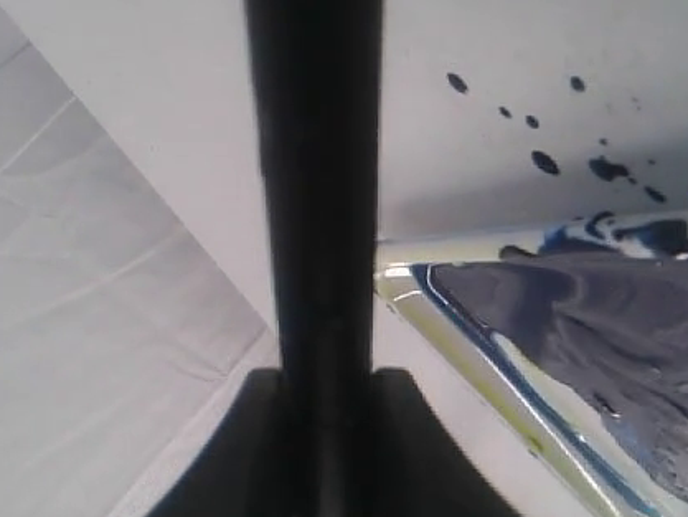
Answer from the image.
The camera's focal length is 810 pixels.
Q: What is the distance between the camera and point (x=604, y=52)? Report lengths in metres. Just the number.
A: 0.120
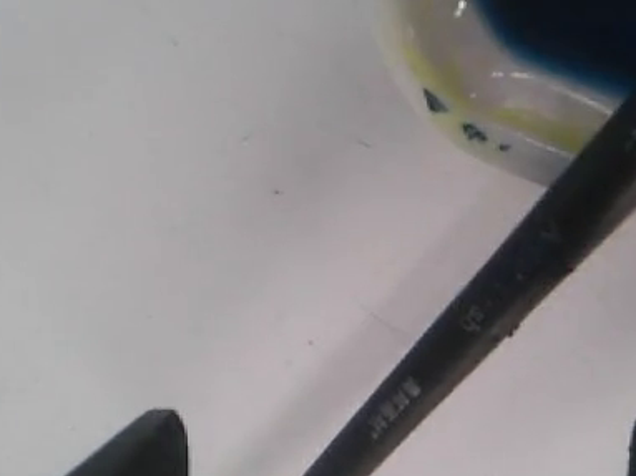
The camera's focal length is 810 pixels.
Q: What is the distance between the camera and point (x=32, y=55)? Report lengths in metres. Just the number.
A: 0.218
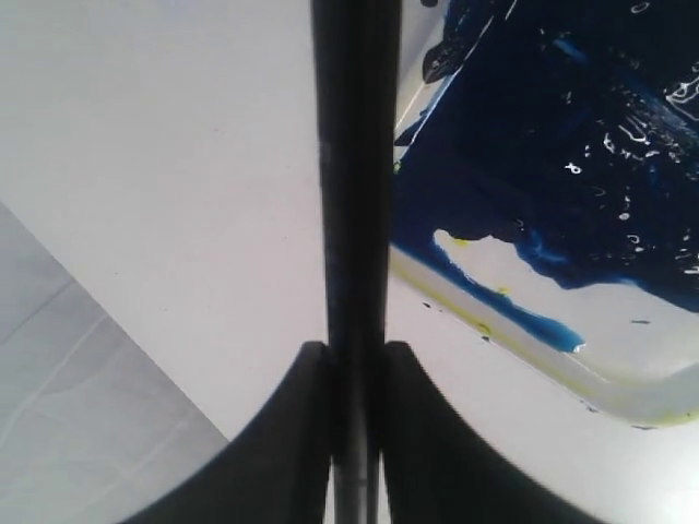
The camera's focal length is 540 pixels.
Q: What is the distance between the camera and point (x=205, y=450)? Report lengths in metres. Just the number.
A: 0.635
